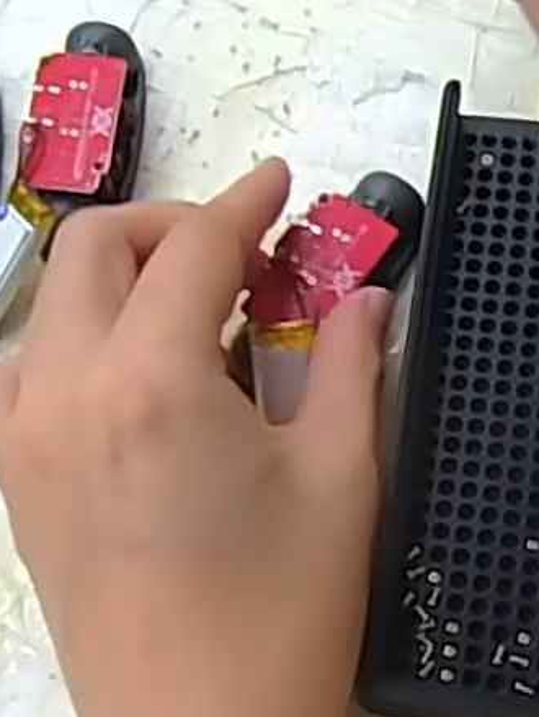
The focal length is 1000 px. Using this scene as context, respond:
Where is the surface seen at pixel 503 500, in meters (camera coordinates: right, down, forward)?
(0.048, 0.029, 0.201)

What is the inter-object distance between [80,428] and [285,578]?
0.137ft

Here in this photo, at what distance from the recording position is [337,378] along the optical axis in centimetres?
19.7

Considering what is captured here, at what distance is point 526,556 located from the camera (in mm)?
196

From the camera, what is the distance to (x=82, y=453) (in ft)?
0.545

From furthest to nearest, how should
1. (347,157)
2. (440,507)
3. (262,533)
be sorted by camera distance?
(347,157) > (440,507) > (262,533)

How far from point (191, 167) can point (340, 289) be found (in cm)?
6.1

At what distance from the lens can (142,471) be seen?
162 millimetres

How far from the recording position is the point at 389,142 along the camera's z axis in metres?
0.256

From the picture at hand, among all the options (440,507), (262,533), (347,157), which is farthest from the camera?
(347,157)

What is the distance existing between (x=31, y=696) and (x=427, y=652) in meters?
0.085

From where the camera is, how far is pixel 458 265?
22.3 centimetres

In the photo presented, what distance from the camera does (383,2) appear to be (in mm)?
273

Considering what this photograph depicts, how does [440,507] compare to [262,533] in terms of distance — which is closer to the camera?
[262,533]

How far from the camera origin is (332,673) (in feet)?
0.535

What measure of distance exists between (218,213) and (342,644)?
8.5 centimetres

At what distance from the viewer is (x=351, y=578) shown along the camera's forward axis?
6.80 inches

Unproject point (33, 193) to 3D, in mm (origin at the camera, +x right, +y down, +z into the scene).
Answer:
(-53, -37, 234)

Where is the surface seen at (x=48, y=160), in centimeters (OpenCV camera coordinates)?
(-5.1, -4.5, 24.0)

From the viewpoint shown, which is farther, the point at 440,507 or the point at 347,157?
the point at 347,157

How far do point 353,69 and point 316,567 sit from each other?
0.147m

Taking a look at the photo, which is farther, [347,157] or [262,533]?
[347,157]
